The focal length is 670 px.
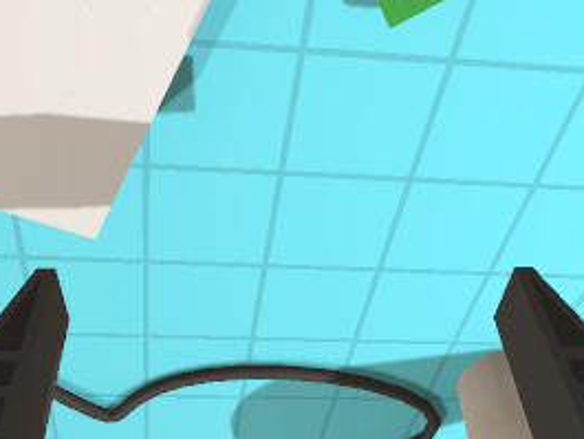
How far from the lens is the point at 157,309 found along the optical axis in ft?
0.854

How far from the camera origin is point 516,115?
0.215 meters

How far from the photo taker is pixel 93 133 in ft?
0.518

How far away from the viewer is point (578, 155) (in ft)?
0.750

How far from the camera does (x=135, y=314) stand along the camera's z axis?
261 mm

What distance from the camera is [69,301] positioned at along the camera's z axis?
0.252m

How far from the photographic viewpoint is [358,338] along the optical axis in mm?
285

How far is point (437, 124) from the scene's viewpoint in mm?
214

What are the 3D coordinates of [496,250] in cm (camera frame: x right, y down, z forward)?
(7.6, 1.2, 25.6)

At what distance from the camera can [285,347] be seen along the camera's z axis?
284mm
